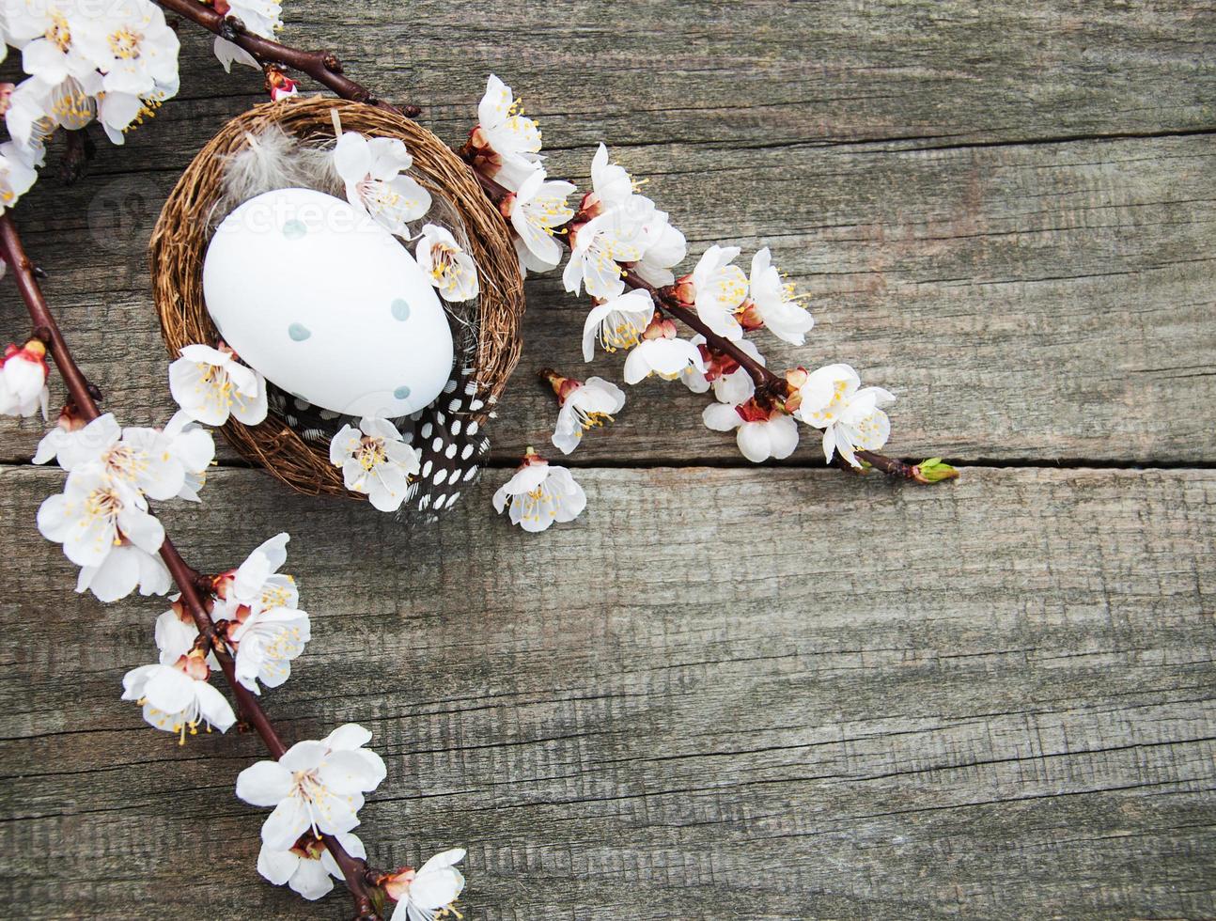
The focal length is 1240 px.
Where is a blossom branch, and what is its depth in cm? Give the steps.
Position in the image: (724, 346)
Opposite edges: (461, 156), (935, 481)
Size in the image = √((935 − 461)² + (481 − 156)²) = 575 px
Real size ≈ 13.1 cm
Distance = focal length × real size / size in the image = 1240 × 13.1 / 575 = 28.3 cm
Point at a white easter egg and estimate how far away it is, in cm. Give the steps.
Position in the image: (327, 305)
Opposite edges: (223, 223), (439, 393)
Size in the image = √((439 − 223)² + (393 − 223)²) = 275 px
Real size ≈ 5.3 cm
Distance = focal length × real size / size in the image = 1240 × 5.3 / 275 = 23.9 cm
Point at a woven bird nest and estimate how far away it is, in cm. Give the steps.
Position in the image: (427, 169)
Opposite edges: (149, 253), (522, 282)
Size in the image = √((522 − 149)² + (282 − 253)²) = 374 px
Real size ≈ 7.6 cm
Distance = focal length × real size / size in the image = 1240 × 7.6 / 374 = 25.2 cm
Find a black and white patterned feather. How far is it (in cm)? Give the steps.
Position in the image: (423, 430)
Opposite edges: (272, 412), (489, 441)
Size in the image = √((489 − 272)² + (441 − 412)²) = 219 px
Real size ≈ 4.7 cm
Distance = focal length × real size / size in the image = 1240 × 4.7 / 219 = 26.6 cm
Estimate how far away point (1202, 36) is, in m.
0.311
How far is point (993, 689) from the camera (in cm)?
29.6
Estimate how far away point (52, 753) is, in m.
0.272
